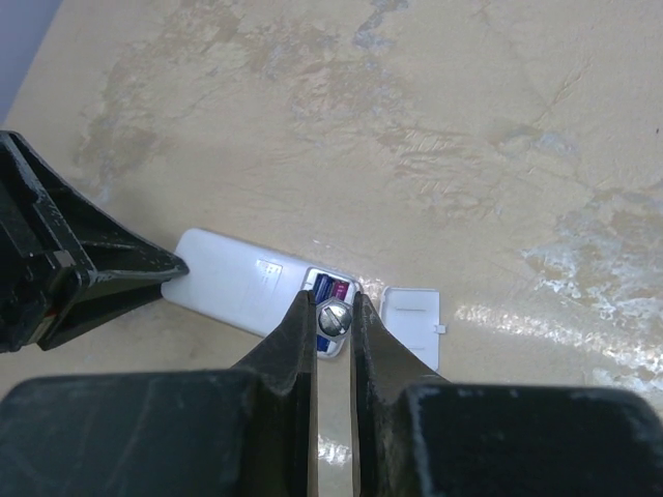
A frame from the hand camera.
Give the depth of the spot at (427,56) relative to the camera. Report lengths in mm. Digits only. Answer: 298
How much distance lies between the spot at (425,189) and the spot at (246,128), point to point? Report lengths in mm. Digits only. Answer: 150
Checking: how far is the spot at (111,39) from my camera right now? Report lengths in mm. Digits only. Answer: 386
Tell me the distance from the viewpoint to the spot at (589,247). Report lengths in mm. Digits only. Answer: 238
Along the viewing direction, how far away is the spot at (431,47)? Report lengths in mm. Digits only. Answer: 299
What's the camera-distance offset of the spot at (246,128) beyond the spot at (425,189)? Report lengths in mm. Digits only. Answer: 48
what is distance of the spot at (429,121) to the camera
Report lengths in mm. Digits only. Answer: 283
